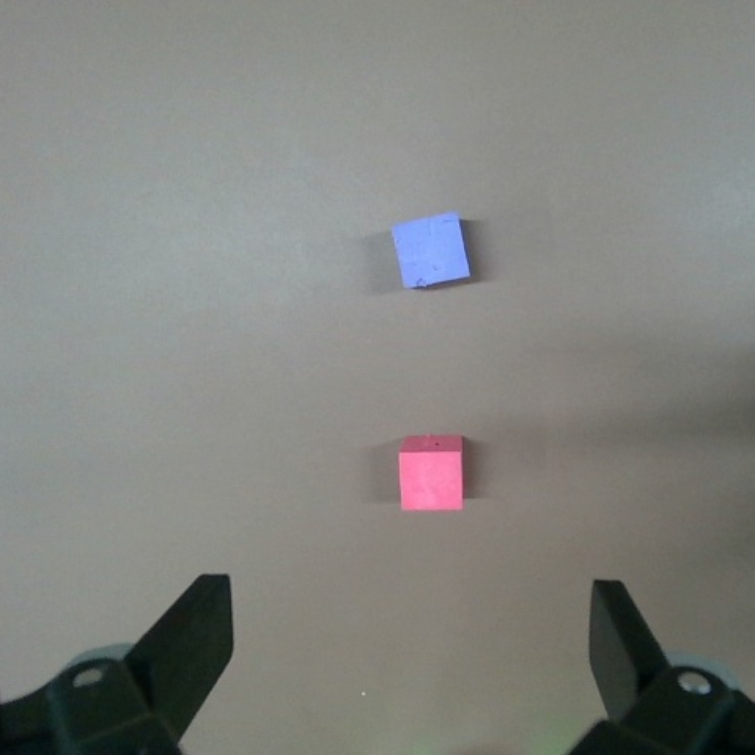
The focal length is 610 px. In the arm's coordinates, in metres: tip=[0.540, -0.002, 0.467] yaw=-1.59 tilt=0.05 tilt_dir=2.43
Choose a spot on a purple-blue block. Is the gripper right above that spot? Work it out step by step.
Purple-blue block: pixel (430, 243)
Spot straight below the gripper: (454, 387)
Gap right in the picture ~ -0.019 m
Gap up in the picture ~ 0.141 m
Picture right, in the arm's axes = (cos(yaw), sin(yaw)) = (cos(-1.59), sin(-1.59)) = (-0.019, -1.000)
Picture up, in the arm's axes = (-sin(yaw), cos(yaw)) = (1.000, -0.019)
Move = gap right * picture right + gap up * picture up = -0.019 * (-0.019, -1.000) + 0.141 * (1.000, -0.019) = (0.141, 0.016) m
New position = tip + move = (0.540, -0.002) + (0.141, 0.016) = (0.681, 0.014) m
Distance to move = sqrt(0.141**2 + 0.016**2) = 0.142 m
Lined up (within 0.02 m)? 0.142 >= 0.02, so no
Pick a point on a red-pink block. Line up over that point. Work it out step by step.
Red-pink block: pixel (430, 456)
Spot straight below the gripper: (454, 387)
Gap right in the picture ~ -0.024 m
Gap up in the picture ~ -0.059 m
Picture right, in the arm's axes = (cos(yaw), sin(yaw)) = (cos(-1.59), sin(-1.59)) = (-0.019, -1.000)
Picture up, in the arm's axes = (-sin(yaw), cos(yaw)) = (1.000, -0.019)
Move = gap right * picture right + gap up * picture up = -0.024 * (-0.019, -1.000) + (-0.059) * (1.000, -0.019) = (-0.059, 0.025) m
New position = tip + move = (0.540, -0.002) + (-0.059, 0.025) = (0.481, 0.023) m
Distance to move = sqrt((-0.059)**2 + 0.025**2) = 0.064 m
Lined up already (within 0.02 m)? 0.064 >= 0.02, so no
